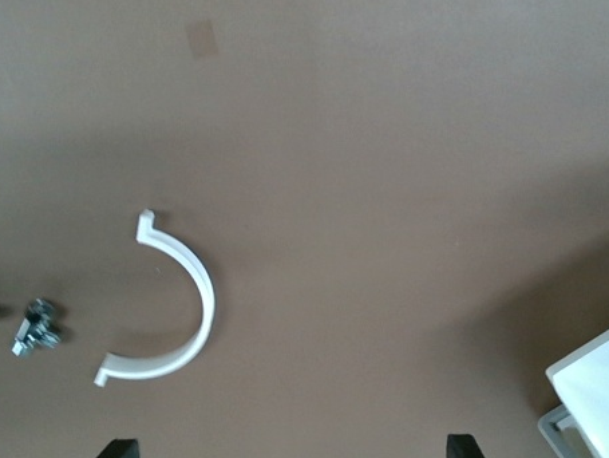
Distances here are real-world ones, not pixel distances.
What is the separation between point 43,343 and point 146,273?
13.3 centimetres

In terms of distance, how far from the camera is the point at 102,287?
0.529 m

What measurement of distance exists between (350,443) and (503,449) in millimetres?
193

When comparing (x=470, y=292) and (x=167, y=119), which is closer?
(x=167, y=119)

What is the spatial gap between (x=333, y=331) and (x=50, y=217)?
304 millimetres

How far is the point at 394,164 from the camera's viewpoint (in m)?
0.502

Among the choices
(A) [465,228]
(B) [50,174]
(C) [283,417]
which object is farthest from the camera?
(C) [283,417]

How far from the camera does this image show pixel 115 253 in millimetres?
518

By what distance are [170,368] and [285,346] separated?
0.401 feet

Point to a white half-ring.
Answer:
(208,307)

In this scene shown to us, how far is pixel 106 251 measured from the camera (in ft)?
1.698

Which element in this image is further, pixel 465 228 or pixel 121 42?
pixel 465 228

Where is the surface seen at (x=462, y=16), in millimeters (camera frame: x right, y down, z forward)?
(141, -189, 463)

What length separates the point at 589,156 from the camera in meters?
0.506

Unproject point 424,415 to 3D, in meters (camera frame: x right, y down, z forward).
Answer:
(0.142, 0.220, 0.595)

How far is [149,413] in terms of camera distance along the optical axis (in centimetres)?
57.7

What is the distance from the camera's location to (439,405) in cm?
59.1

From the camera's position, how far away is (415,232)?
1.720 feet
